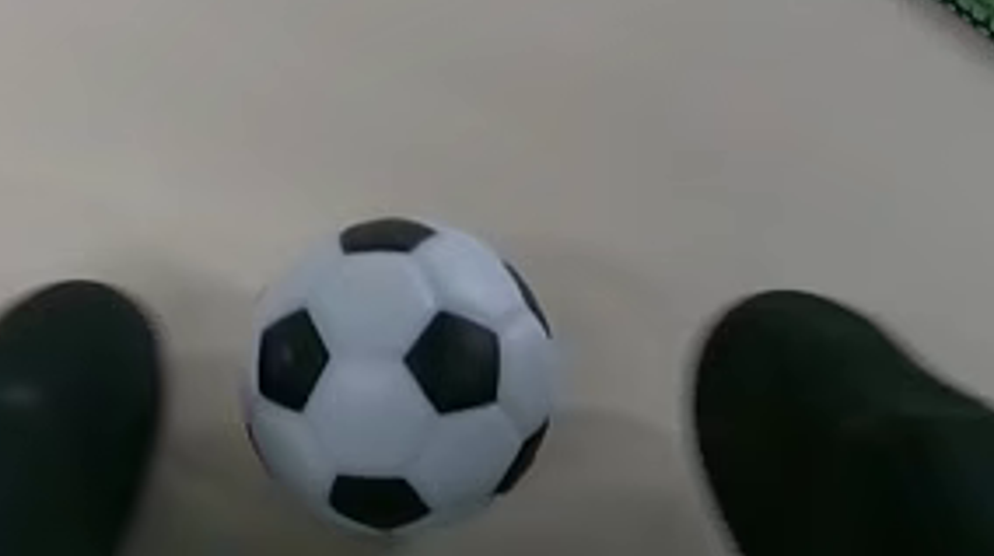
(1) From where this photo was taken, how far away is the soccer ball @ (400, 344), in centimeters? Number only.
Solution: 9.5
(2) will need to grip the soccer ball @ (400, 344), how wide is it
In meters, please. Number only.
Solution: 0.022
